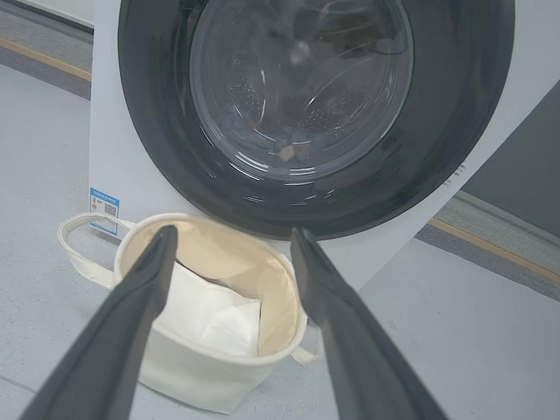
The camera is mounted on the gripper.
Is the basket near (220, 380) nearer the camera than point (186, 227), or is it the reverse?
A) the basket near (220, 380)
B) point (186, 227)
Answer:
A
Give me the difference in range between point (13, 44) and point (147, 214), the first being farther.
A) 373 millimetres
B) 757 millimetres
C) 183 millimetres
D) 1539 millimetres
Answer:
A
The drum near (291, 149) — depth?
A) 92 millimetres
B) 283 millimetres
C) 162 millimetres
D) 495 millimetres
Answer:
D
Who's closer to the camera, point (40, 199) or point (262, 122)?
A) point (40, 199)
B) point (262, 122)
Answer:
B
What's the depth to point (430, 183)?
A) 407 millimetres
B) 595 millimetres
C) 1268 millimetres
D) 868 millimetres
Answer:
A
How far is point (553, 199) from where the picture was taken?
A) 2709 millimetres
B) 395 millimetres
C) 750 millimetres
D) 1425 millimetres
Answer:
D
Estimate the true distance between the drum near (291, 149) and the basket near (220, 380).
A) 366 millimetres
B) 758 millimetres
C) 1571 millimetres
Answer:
A
